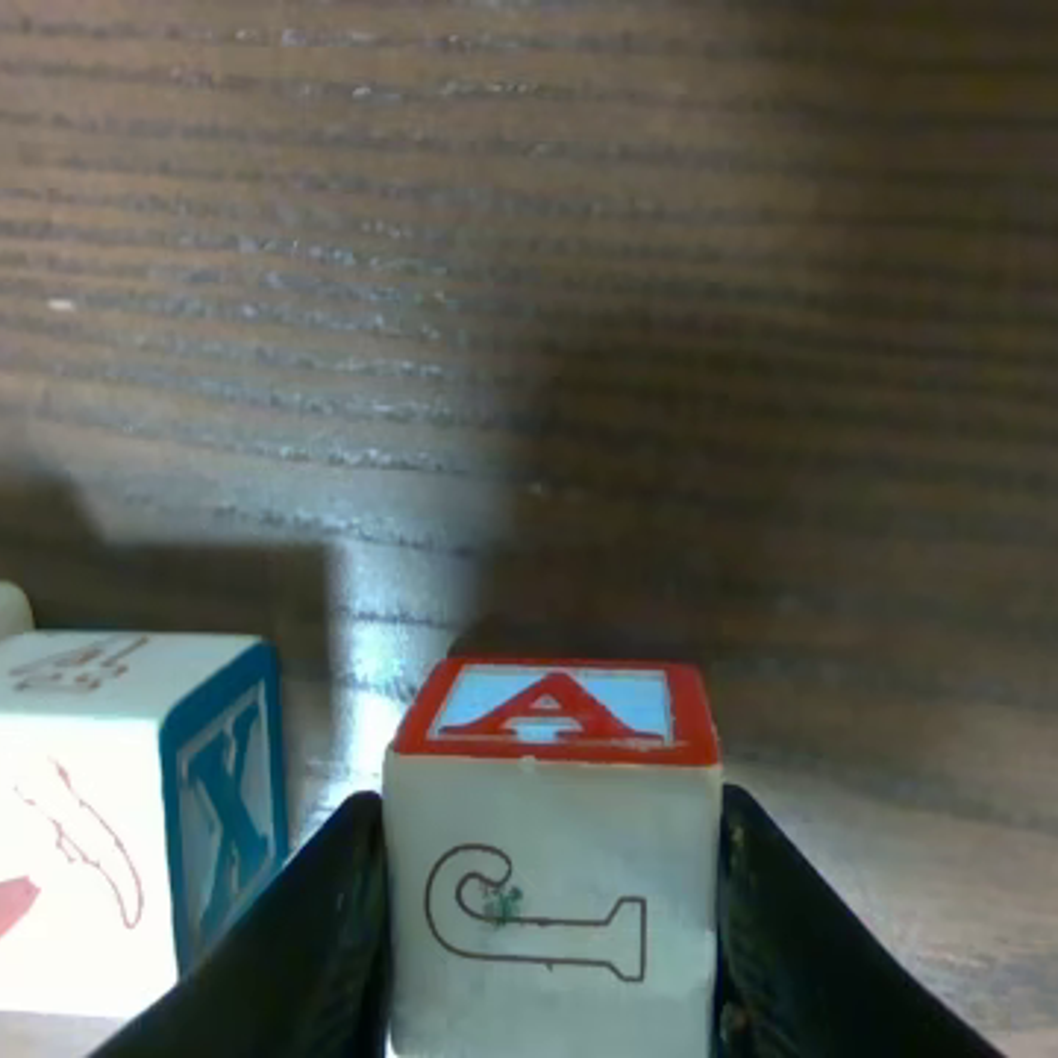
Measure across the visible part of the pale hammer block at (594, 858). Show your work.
True size ≈ 2.8 cm
Edges: (389, 858), (715, 858)
Size in the image = 715 - 389 = 326 px
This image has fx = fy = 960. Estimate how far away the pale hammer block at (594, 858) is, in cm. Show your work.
Distance = focal length · true size / size in the image = 960 · 2.8 / 326 = 8.2 cm
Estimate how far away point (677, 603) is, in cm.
10.8
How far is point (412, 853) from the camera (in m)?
0.082
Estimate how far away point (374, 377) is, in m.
0.108
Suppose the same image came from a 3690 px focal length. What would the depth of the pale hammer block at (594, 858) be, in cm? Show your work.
Distance = focal length · true size / size in the image = 3690 · 2.8 / 326 = 31.7 cm
